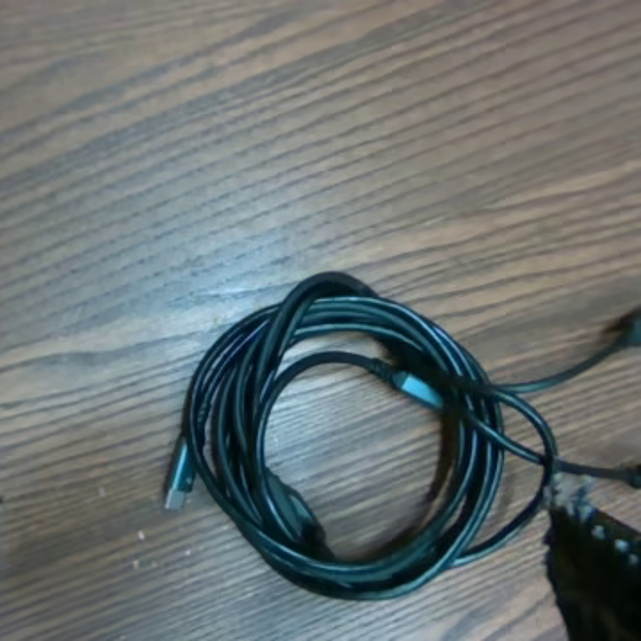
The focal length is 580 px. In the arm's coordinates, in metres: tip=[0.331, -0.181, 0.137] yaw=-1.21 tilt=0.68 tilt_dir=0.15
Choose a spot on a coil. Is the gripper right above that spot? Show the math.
Coil: at (342, 444)
Spot straight below the gripper: (218, 478)
Offset right in the picture ≈ 0.053 m
Offset up in the picture ≈ 0.013 m
Picture right, in the arm's axes = (cos(yaw), sin(yaw)) = (cos(-1.21), sin(-1.21)) = (0.353, -0.936)
Picture up, in the arm's axes = (-sin(yaw), cos(yaw)) = (0.936, 0.353)
Move = offset right × picture right + offset up × picture up = 0.053 × (0.353, -0.936) + 0.013 × (0.936, 0.353) = (0.031, -0.045) m
New position = tip + move = (0.331, -0.181) + (0.031, -0.045) = (0.362, -0.226) m
Distance to move = √(0.031² + (-0.045)²) = 0.055 m
Lined up (within 0.02 m)? 0.055 ≥ 0.02, so no
